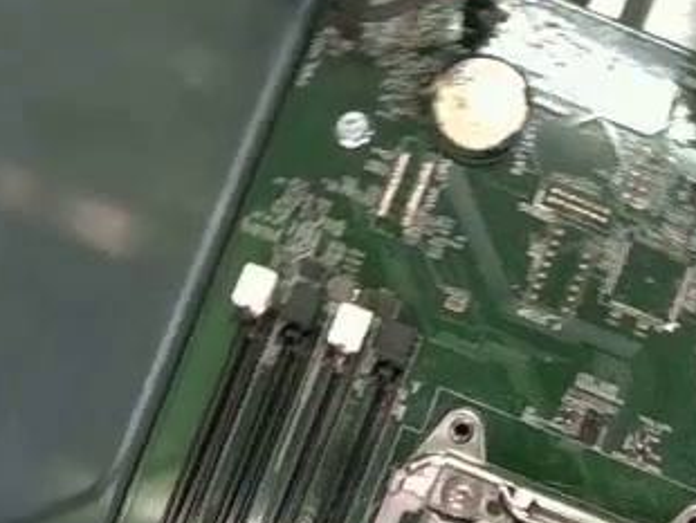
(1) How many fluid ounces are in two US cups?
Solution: Two US cups are 16 US fluid ounces.
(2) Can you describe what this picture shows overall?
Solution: It is a slightly blurry close-up of a green circuit board covered in small electronic parts, including a round coin cell battery and a row of long slots with white and black end clips. A metal bracket with a screw hole sits near the bottom. A plain dark grey surface fills the left side.
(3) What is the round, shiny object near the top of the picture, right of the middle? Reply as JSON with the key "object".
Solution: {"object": "coin cell battery"}
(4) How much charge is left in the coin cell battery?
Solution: Can't tell from a photo.
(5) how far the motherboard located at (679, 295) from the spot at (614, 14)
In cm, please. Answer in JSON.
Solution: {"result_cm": 7.1}
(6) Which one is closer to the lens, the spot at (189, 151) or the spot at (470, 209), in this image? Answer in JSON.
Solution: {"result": "spot at (189, 151)"}
